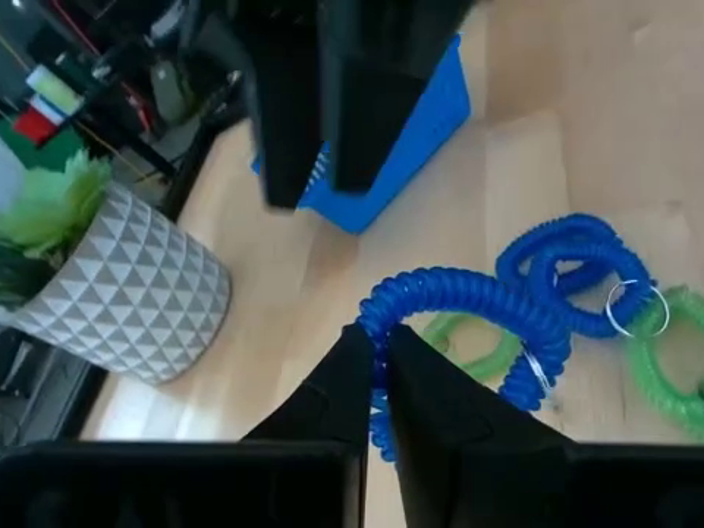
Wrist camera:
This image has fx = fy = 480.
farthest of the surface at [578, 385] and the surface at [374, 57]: The surface at [578, 385].
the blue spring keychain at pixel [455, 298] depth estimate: 11 centimeters.
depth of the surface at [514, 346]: 23 centimeters.
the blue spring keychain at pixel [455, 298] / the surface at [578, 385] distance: 13 centimeters.
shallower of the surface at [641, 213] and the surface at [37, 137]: The surface at [641, 213].
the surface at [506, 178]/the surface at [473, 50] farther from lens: The surface at [473, 50].
